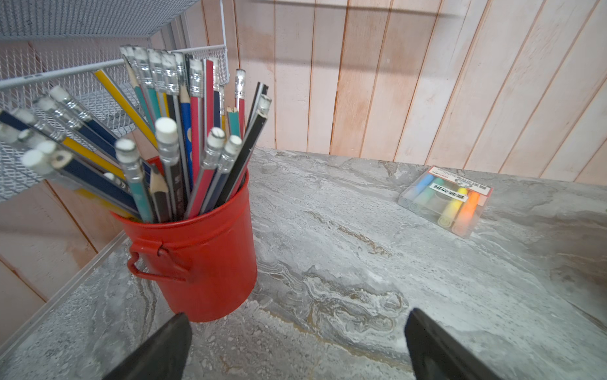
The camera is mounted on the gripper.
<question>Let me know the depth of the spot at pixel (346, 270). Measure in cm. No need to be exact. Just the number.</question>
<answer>24</answer>
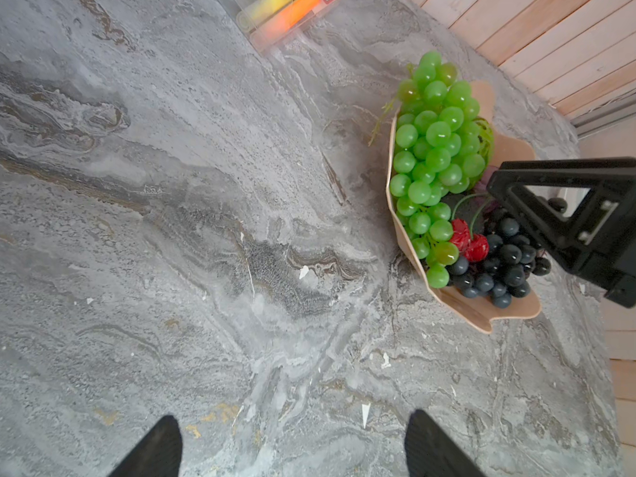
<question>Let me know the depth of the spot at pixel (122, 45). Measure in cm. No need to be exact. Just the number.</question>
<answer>23</answer>
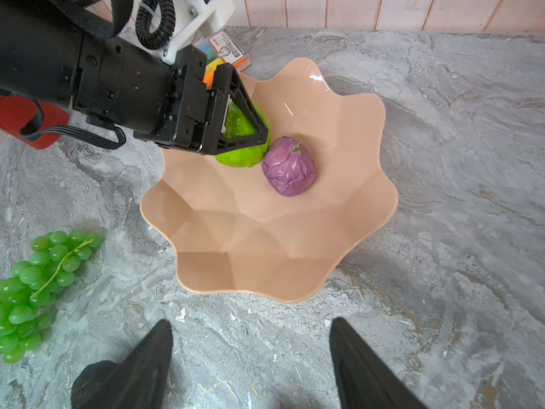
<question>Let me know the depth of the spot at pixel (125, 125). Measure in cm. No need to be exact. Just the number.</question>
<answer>16</answer>
